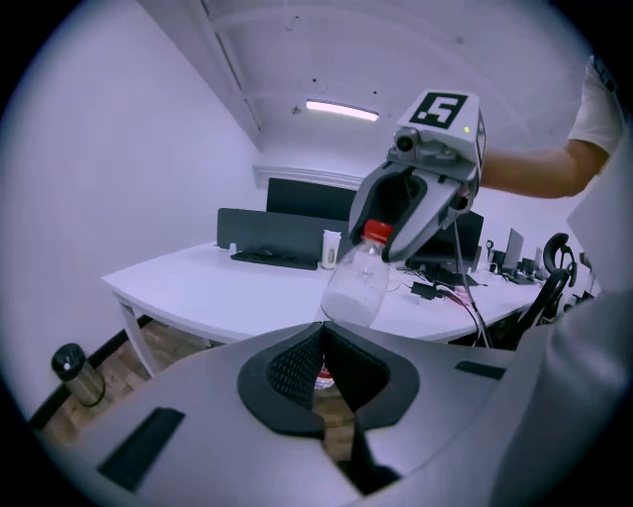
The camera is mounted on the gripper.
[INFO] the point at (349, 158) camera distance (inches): 127
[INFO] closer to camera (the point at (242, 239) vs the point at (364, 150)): point at (242, 239)
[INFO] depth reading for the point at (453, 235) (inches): 28
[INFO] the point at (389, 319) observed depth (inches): 15
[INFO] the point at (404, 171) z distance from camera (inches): 5
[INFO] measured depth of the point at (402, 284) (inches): 26
